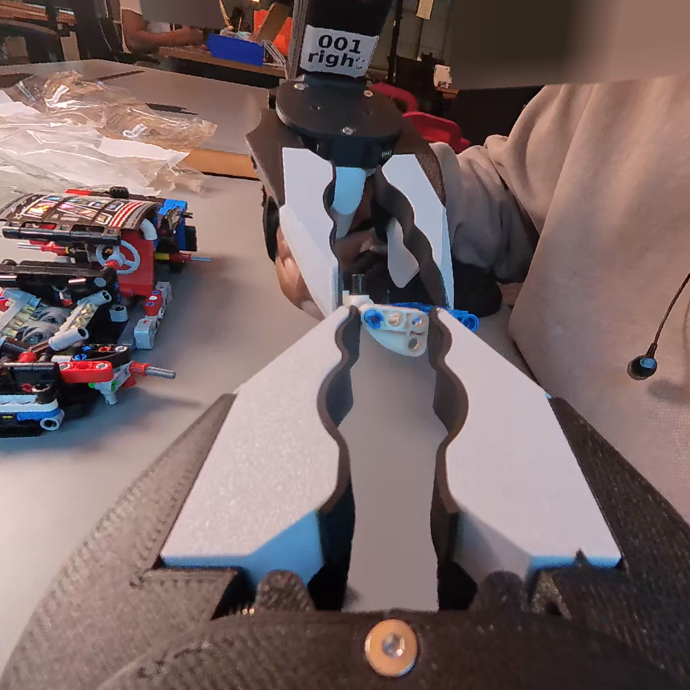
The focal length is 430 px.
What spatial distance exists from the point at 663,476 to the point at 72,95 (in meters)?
0.734

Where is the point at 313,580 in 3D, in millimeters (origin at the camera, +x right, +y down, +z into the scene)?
(-11, 95, 172)

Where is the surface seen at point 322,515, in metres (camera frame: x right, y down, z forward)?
(-0.003, 0.028, 0.070)

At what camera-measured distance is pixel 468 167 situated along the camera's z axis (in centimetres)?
38.7

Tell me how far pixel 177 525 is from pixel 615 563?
0.067 m

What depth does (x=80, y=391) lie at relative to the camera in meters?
0.239

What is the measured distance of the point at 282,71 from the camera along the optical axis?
8.469ft

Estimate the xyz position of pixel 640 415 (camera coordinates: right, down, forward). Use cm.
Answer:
(16.5, 4.0, 22.0)

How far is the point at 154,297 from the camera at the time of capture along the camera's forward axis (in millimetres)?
310

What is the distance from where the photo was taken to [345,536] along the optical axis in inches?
6.55

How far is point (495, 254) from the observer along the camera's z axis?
0.404 m

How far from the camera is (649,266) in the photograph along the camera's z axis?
233 mm

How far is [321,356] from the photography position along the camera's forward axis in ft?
0.359

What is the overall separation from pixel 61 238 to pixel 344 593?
250 mm

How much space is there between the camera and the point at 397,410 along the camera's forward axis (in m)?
0.265
